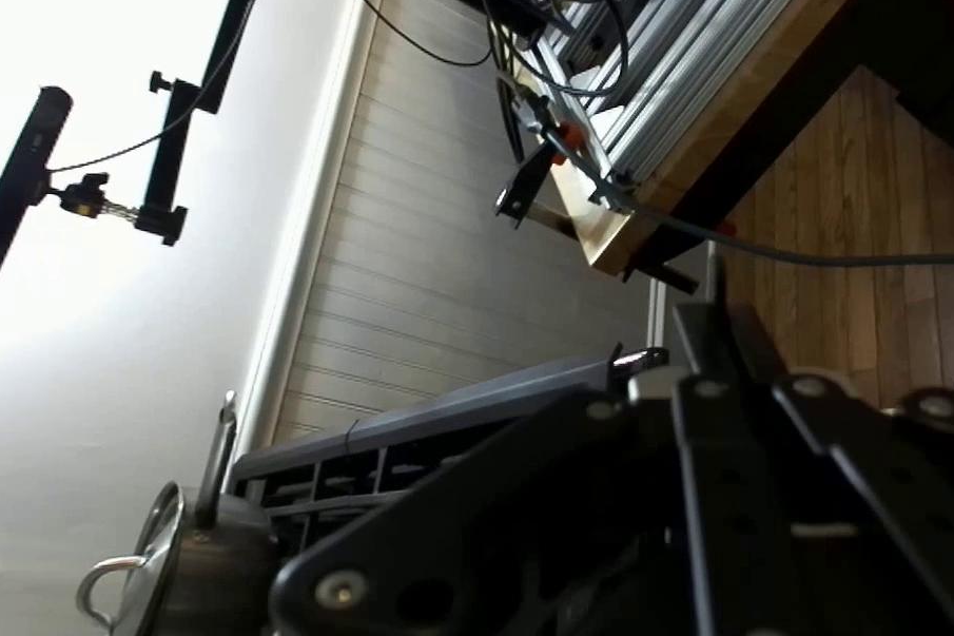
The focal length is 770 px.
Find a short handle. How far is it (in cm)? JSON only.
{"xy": [221, 447], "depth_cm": 64.4}
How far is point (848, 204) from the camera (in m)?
1.521
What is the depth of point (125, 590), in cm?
69.1
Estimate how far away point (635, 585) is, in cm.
8.8
